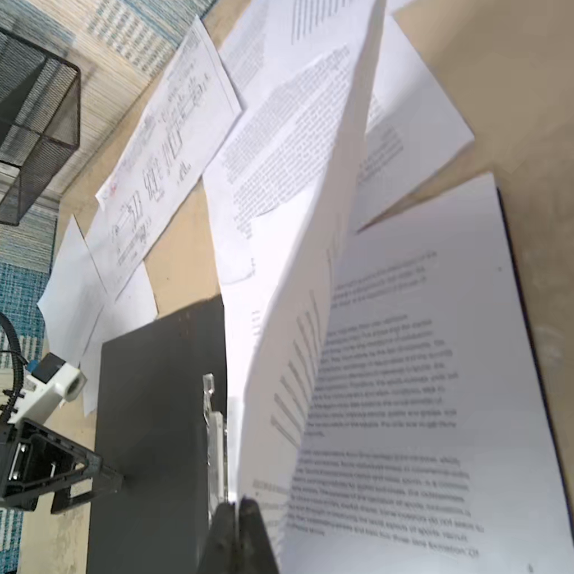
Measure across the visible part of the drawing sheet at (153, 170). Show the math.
Real size ≈ 32.9 cm
Edges: (97, 267), (219, 61)
Size in pixels = sqrt((219 - 97)^2 + (267 - 61)^2) = 239 px
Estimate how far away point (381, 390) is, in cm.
22.4
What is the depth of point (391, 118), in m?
0.25
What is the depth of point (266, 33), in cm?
36.7
